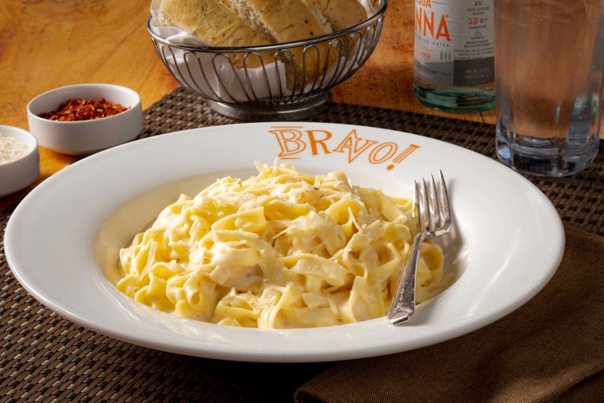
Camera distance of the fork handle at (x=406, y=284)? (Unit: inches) Around 22.0 in.
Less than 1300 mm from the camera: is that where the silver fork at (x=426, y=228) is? Yep.
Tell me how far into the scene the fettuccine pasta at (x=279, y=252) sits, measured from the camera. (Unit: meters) Around 0.603 m.
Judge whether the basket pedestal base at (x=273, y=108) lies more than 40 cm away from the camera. Yep.
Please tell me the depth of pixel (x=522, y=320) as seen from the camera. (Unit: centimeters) Around 58.6 cm.
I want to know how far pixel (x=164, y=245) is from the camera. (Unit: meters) Around 0.618 m.
